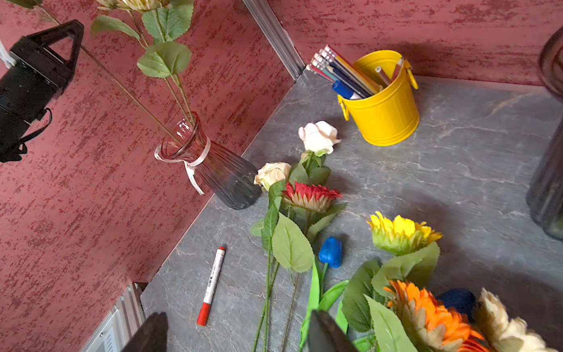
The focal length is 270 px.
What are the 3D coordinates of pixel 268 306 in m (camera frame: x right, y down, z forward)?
(-0.026, 0.207, 0.467)

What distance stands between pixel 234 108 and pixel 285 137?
17.0 centimetres

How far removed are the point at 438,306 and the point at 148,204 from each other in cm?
60.6

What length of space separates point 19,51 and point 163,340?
39.0 centimetres

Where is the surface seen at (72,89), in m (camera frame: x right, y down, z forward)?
(-0.409, -0.159, 0.469)

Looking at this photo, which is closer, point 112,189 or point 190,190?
point 112,189

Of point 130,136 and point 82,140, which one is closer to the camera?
point 82,140

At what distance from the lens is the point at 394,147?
499mm

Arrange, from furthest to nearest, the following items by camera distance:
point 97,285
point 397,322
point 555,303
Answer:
point 97,285 > point 555,303 > point 397,322

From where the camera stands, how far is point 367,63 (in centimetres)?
47.5

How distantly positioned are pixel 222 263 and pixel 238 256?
0.042 metres

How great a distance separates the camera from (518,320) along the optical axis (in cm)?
27.0

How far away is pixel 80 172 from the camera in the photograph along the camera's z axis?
0.523 metres

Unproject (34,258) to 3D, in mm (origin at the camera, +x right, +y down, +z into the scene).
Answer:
(-546, 171, 516)

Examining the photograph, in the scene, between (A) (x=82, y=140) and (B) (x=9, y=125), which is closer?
(B) (x=9, y=125)

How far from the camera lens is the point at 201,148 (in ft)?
1.587

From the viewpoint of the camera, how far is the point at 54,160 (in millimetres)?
485

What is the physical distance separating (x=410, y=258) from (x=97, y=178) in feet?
1.965

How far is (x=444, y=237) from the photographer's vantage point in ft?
1.308

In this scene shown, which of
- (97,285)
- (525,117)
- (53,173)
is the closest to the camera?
(525,117)

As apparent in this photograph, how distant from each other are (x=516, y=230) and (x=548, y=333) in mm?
100

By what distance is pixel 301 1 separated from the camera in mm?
588

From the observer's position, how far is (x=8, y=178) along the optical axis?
1.455ft
